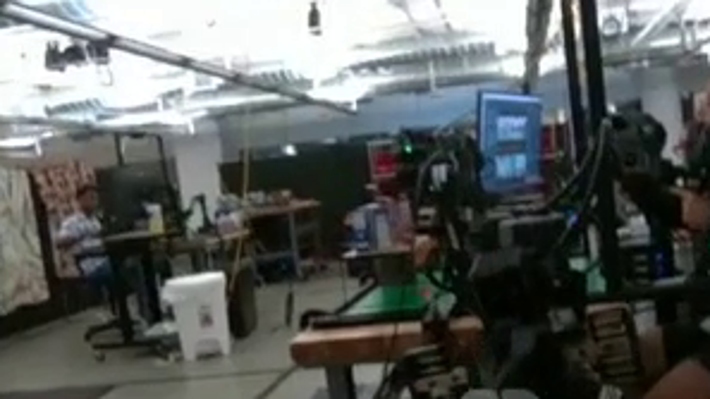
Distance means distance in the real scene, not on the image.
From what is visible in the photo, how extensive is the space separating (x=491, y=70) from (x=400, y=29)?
0.694 metres

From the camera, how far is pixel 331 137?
579.8cm

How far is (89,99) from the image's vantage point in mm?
5835

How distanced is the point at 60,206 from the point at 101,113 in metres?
0.730

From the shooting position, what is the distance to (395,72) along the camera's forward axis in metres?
5.592

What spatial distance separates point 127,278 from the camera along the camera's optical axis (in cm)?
590.6

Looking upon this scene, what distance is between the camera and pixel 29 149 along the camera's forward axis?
592.8cm

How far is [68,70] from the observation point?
5804 millimetres

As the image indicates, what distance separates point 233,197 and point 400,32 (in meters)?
1.683

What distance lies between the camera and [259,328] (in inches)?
229.91

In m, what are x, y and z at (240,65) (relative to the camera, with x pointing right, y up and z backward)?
(-0.789, 0.924, -5.710)

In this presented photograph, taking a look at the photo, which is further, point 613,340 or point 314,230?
point 314,230

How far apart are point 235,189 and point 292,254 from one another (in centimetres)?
64.4

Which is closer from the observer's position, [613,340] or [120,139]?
[613,340]

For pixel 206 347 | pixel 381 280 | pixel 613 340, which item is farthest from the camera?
pixel 206 347

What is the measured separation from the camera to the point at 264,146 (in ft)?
19.227

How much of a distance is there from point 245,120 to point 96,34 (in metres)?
1.109

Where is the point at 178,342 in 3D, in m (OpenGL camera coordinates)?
(-1.265, -1.042, -5.656)

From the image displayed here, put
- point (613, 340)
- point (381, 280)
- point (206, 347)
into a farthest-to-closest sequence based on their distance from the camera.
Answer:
1. point (206, 347)
2. point (381, 280)
3. point (613, 340)

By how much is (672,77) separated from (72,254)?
4.405 meters

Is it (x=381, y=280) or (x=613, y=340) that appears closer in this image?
(x=613, y=340)

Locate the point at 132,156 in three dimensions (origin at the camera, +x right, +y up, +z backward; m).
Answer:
(-1.601, 0.295, -5.905)

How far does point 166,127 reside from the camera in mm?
5858
